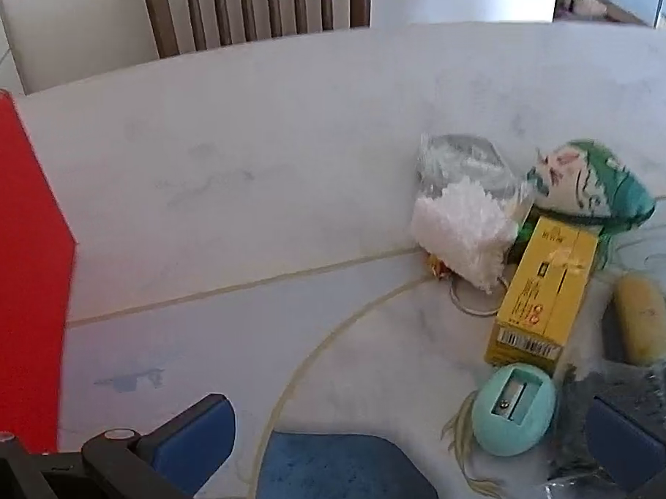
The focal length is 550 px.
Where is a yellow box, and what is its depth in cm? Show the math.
Pixel: (541, 306)
Edge pixels: (509, 286), (577, 312)
Apparent size = √((577 - 509)² + (312 - 286)²) = 73 px
Actual size ≈ 3.1 cm
Depth = focal length × actual size / apparent size = 550 × 3.1 / 73 = 23.4 cm
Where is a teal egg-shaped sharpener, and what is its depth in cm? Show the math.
Pixel: (512, 413)
Edge pixels: (478, 393), (547, 428)
Apparent size = √((547 - 478)² + (428 - 393)²) = 77 px
Actual size ≈ 3.1 cm
Depth = focal length × actual size / apparent size = 550 × 3.1 / 77 = 22.1 cm
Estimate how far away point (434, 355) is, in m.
0.243
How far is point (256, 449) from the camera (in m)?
0.207
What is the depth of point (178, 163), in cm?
33.9
